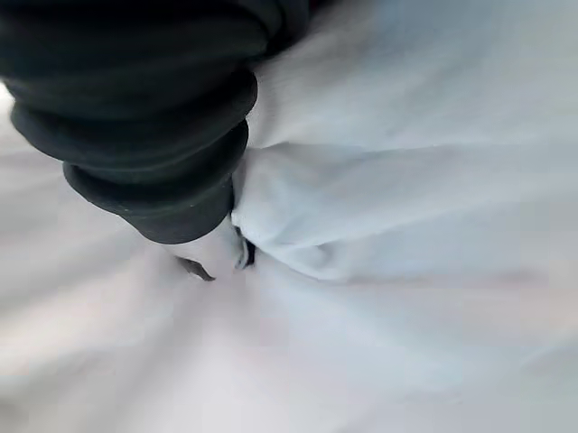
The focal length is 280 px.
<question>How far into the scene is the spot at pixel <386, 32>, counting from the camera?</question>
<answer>approximately 62 millimetres</answer>
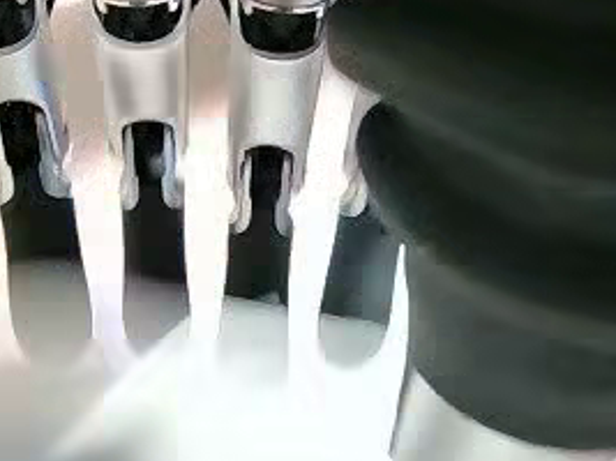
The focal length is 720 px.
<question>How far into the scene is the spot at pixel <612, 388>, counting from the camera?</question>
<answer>approximately 66 millimetres</answer>
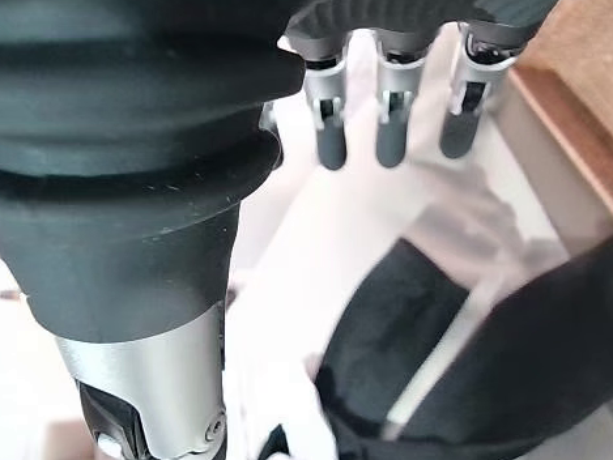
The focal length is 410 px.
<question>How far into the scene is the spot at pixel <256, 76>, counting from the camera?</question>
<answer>approximately 58 millimetres</answer>
